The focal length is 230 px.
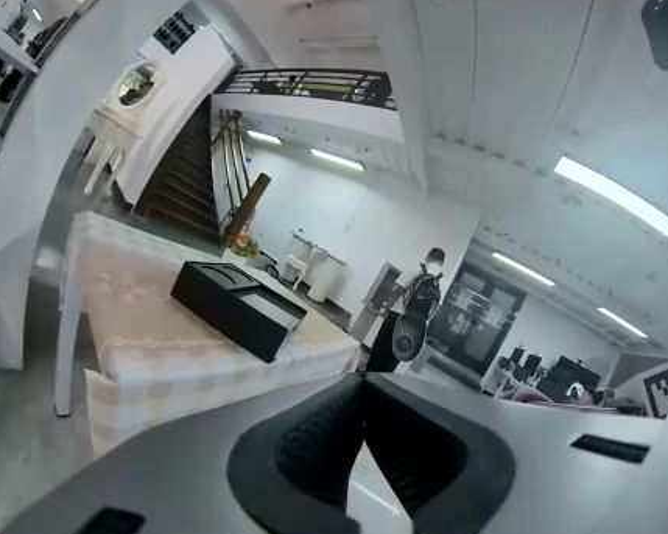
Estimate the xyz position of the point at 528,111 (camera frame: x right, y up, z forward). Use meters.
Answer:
(1.562, 1.283, 1.319)

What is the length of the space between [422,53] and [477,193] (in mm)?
2091

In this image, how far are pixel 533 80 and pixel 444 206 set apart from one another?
2.41m

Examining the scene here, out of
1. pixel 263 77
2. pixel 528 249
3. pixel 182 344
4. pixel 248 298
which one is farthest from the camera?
pixel 263 77

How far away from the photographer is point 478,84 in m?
1.42

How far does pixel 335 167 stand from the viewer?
4230 millimetres

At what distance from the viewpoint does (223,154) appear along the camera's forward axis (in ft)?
12.77

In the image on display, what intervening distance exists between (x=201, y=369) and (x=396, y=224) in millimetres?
3649

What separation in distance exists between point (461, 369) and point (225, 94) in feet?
25.89

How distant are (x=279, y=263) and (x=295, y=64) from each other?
460.6 centimetres

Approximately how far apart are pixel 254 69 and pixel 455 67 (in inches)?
216.17

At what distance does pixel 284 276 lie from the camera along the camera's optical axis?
12.237 ft

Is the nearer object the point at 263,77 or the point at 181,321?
the point at 181,321

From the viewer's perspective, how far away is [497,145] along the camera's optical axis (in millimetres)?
1915

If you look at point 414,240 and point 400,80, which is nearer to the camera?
point 400,80

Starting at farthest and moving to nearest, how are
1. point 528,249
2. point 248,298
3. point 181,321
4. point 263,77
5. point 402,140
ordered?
1. point 263,77
2. point 528,249
3. point 402,140
4. point 248,298
5. point 181,321

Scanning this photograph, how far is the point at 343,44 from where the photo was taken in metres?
3.86

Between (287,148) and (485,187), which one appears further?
(287,148)

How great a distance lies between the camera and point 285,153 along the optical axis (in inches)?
183.22

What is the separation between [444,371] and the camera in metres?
4.11

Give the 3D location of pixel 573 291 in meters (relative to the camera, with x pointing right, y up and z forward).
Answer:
(4.472, -0.522, 3.137)

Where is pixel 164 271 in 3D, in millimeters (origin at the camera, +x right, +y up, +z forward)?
(-415, -14, 520)

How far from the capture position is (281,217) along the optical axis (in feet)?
14.51
